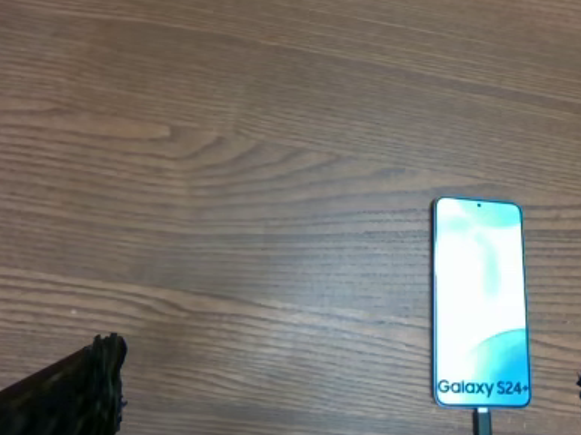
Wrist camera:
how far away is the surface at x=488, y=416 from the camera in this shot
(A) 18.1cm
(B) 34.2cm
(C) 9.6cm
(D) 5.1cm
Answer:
(B) 34.2cm
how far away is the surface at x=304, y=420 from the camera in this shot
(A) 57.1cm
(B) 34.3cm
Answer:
(B) 34.3cm
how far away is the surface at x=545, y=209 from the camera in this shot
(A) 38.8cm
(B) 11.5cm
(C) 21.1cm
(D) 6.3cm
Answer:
(A) 38.8cm
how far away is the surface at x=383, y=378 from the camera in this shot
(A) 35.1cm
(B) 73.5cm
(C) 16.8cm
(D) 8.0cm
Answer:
(A) 35.1cm
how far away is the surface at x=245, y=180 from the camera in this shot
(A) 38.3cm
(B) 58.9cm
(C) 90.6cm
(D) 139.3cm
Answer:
(A) 38.3cm
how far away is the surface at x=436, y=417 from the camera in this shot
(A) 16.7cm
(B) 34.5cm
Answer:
(B) 34.5cm
